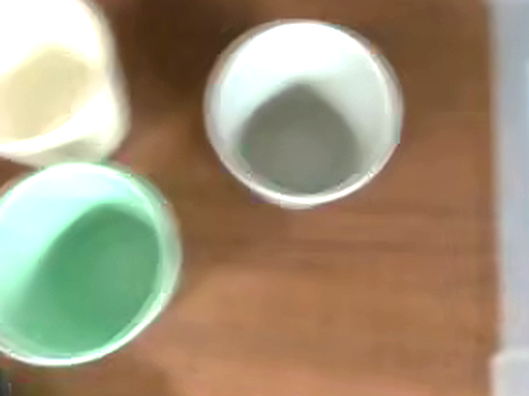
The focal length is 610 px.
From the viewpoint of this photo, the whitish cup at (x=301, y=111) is thirty-three centimetres away.
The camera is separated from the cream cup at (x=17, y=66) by thirty-one centimetres.
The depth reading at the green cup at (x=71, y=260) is thirty-two centimetres.
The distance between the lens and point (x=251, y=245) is thirty-three centimetres.
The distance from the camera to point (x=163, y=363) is thirty-two centimetres.
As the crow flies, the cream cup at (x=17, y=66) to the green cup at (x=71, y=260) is ten centimetres.
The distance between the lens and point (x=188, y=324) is thirty-two centimetres.
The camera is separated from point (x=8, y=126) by thirty-two centimetres.
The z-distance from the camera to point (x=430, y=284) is thirty-two centimetres.
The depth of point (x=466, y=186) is thirty-three centimetres.
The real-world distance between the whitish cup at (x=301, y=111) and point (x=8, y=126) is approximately fifteen centimetres.
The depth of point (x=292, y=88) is thirty-one centimetres.
